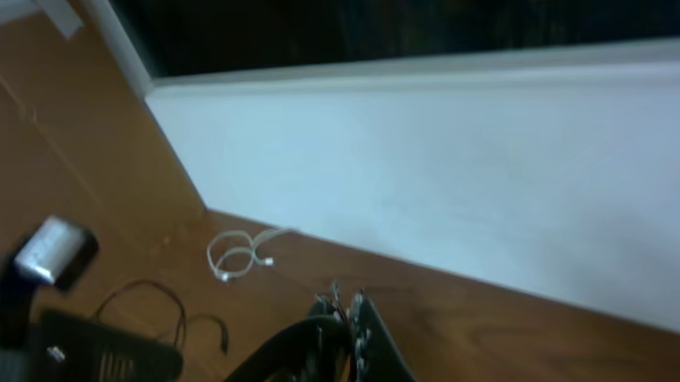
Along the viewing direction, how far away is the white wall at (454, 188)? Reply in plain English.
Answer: The white wall at (454, 188) sits about 22.2 in away.
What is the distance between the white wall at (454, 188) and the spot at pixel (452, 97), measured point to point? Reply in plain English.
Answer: Estimated: 5.7 in.
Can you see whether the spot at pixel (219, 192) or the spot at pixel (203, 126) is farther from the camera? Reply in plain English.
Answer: The spot at pixel (219, 192) is more distant.
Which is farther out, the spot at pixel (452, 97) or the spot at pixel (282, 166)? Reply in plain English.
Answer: The spot at pixel (282, 166) is the farther one.
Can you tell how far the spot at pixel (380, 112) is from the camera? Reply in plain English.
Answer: About 21.9 in from the camera.
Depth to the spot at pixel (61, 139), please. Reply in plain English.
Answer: 30.8 in, roughly.
